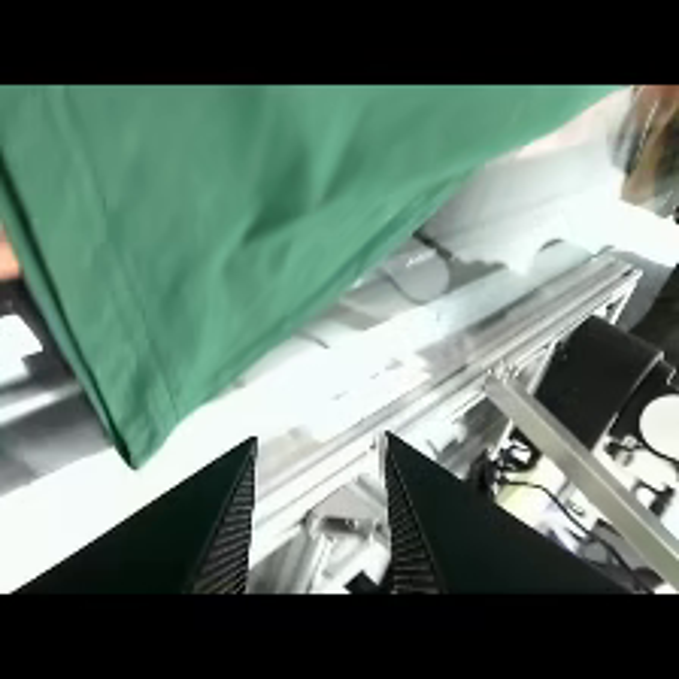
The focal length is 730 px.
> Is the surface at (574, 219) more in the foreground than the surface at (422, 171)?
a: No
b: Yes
a
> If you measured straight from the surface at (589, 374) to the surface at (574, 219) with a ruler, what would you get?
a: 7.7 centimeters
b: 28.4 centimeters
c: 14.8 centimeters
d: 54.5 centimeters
c
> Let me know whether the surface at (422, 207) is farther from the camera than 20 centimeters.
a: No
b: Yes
b
